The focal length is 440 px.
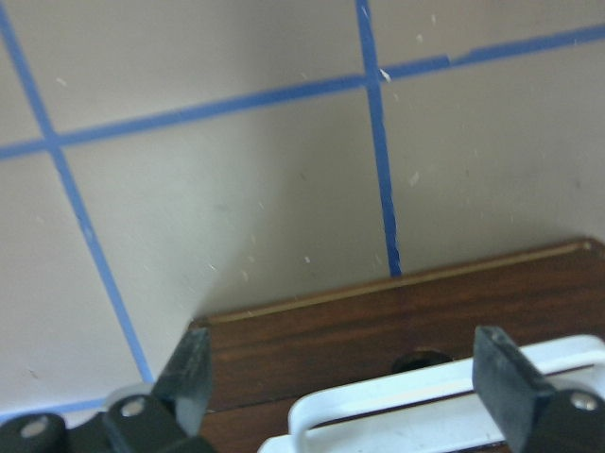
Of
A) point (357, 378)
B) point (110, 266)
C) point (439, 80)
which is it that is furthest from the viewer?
point (110, 266)

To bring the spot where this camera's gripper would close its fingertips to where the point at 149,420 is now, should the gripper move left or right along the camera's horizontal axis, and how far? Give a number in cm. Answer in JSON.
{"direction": "left", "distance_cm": 4.5}

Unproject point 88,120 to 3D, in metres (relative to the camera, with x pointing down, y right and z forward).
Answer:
(-0.076, -0.160, 0.317)

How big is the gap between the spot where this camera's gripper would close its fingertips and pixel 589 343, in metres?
0.168

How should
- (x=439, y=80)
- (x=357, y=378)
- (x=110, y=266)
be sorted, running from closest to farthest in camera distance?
1. (x=357, y=378)
2. (x=439, y=80)
3. (x=110, y=266)

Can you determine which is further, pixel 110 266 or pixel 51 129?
pixel 110 266

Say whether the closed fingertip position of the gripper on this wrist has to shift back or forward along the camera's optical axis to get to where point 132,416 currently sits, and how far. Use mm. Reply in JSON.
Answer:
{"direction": "back", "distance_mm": 65}

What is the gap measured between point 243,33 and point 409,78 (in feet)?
0.392

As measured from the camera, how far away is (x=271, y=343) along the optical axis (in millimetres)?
328

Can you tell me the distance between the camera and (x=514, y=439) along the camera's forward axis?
0.253 ft

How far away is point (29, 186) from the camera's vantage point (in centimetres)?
33.4

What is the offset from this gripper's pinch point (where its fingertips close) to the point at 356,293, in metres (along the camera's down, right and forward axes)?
(0.017, 0.027, 0.202)

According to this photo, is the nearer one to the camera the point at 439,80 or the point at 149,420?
the point at 149,420

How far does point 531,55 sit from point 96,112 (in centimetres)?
31.1

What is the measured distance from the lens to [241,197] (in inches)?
13.50

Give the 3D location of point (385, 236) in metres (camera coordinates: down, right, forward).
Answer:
(0.009, 0.061, 0.359)

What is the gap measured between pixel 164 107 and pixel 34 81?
0.090 m

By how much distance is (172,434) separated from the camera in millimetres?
81

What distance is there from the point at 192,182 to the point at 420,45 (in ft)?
0.630

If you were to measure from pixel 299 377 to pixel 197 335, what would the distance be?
0.565 feet

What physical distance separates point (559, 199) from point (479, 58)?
0.132 m

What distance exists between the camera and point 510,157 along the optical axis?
0.337 m

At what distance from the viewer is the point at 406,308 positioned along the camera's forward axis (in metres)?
0.337

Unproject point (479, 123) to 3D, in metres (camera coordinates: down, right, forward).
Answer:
(-0.076, 0.125, 0.327)

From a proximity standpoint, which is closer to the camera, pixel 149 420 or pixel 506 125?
pixel 149 420

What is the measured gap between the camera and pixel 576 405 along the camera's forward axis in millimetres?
94

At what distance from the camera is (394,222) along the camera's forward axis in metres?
0.355
